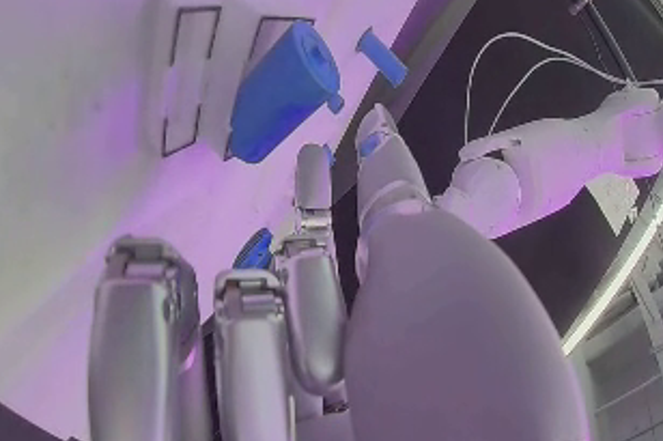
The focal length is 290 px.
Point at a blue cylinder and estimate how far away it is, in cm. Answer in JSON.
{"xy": [298, 76], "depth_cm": 11.2}
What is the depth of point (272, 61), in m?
0.11
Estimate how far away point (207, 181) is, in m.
0.17
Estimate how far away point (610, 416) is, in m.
2.24
